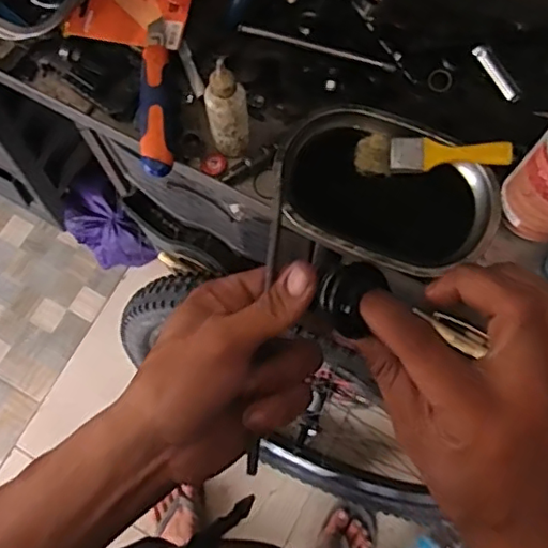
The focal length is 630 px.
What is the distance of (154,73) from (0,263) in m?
1.08

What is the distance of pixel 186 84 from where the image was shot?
676mm

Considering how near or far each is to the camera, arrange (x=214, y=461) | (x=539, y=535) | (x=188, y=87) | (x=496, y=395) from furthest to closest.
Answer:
1. (x=188, y=87)
2. (x=214, y=461)
3. (x=539, y=535)
4. (x=496, y=395)

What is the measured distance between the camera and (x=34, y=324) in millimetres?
1500

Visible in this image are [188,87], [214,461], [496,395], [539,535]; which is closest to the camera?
[496,395]

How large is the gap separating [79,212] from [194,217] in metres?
0.67

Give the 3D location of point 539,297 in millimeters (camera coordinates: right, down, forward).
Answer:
(112, 8, 271)

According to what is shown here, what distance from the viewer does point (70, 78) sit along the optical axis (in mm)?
672

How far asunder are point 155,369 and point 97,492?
7.2 centimetres

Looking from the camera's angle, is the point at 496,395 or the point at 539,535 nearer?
the point at 496,395

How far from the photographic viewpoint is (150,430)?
33.3 cm

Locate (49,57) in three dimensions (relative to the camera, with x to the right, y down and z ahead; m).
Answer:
(-0.261, -0.252, 0.696)

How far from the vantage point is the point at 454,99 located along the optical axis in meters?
0.67

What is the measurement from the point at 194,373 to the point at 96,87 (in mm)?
458

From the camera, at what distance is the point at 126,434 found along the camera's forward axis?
1.098ft

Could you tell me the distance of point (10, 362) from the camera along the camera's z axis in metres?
1.49

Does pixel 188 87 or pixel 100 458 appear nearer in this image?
pixel 100 458

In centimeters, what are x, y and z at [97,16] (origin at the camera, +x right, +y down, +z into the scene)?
(-19.6, -28.6, 65.9)

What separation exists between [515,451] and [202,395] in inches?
5.78

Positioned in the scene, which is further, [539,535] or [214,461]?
[214,461]

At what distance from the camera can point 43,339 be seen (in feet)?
4.91

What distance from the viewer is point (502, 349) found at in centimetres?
27.9

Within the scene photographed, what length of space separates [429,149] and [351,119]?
0.281ft
